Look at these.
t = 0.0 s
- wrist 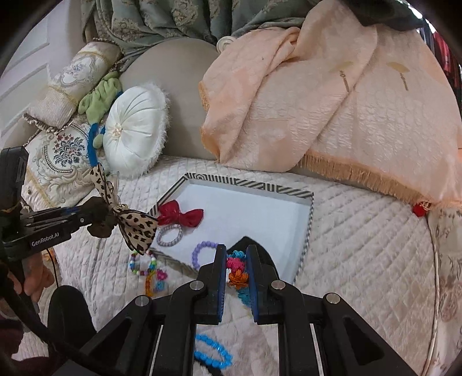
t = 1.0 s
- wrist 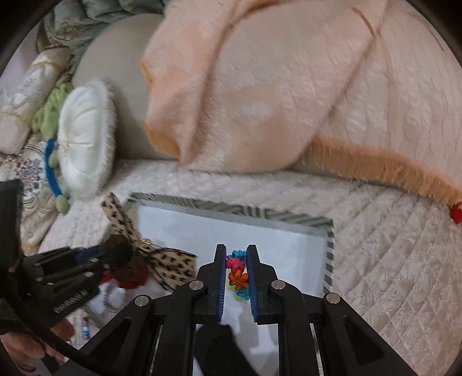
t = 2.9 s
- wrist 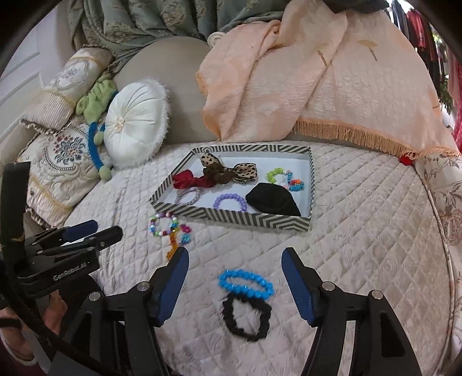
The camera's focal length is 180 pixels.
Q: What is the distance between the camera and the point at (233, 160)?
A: 46.7 centimeters
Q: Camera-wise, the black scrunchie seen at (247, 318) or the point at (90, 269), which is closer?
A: the point at (90, 269)
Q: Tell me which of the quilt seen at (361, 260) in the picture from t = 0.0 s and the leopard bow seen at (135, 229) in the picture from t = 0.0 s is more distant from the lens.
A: the quilt
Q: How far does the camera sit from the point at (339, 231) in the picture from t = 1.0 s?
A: 19.9 centimeters
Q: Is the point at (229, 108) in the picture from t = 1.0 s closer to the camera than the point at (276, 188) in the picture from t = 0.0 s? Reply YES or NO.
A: YES
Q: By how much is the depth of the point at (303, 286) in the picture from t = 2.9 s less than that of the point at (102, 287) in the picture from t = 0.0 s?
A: 19.8 centimeters
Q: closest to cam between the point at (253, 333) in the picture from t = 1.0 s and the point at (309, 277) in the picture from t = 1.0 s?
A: the point at (253, 333) in the picture from t = 1.0 s
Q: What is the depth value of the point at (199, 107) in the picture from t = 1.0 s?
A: 25.7 centimeters
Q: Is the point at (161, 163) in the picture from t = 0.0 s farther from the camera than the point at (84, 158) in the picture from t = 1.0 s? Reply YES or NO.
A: YES
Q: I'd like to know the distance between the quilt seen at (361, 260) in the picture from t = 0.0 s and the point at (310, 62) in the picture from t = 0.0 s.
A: 45.6 centimeters
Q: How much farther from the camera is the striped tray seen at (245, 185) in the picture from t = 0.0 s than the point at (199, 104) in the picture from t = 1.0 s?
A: 15.4 centimeters
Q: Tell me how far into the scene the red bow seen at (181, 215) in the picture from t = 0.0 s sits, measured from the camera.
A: 36.6 centimeters
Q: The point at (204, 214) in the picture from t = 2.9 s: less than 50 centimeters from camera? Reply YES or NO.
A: YES
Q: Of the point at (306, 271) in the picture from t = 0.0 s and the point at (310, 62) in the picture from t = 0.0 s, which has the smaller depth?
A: the point at (306, 271) in the picture from t = 0.0 s
